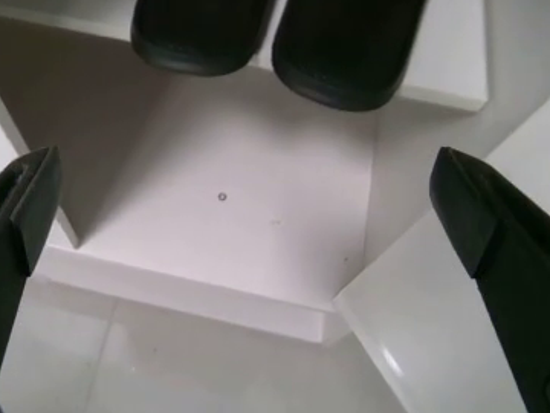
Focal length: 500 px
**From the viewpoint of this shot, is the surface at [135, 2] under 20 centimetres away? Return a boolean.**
false

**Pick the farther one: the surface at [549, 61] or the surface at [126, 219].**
The surface at [126, 219], by depth.

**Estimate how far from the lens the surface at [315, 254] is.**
About 39.9 centimetres from the camera.

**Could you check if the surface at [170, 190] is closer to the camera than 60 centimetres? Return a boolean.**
true

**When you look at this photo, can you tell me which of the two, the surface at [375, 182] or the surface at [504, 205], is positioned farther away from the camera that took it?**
The surface at [375, 182], by depth.

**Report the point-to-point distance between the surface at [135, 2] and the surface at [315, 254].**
I get 23.0 centimetres.

